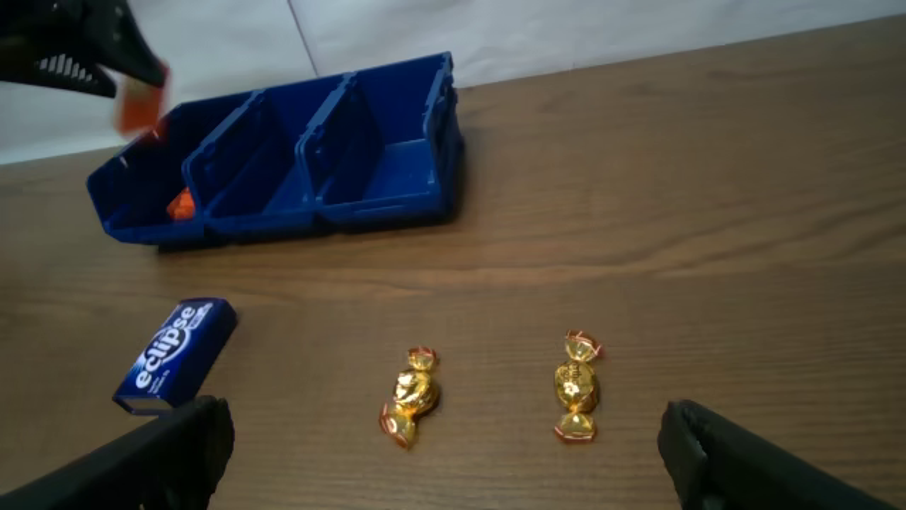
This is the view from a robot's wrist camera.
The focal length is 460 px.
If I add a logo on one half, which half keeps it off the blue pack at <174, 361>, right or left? right
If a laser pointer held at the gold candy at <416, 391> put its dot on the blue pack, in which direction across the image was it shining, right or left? left
